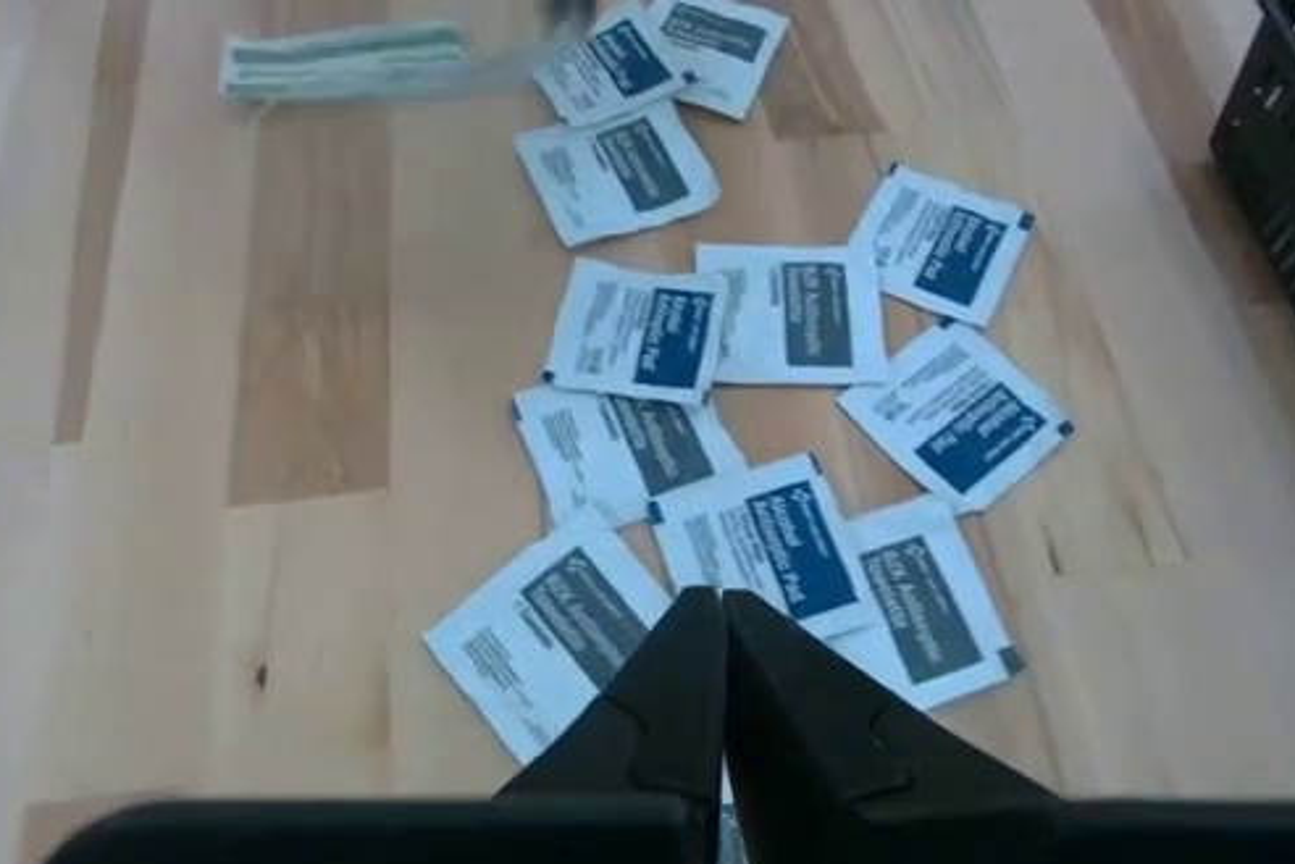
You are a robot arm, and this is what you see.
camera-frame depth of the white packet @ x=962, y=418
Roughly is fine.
10 inches
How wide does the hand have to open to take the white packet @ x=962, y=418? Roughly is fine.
2 inches
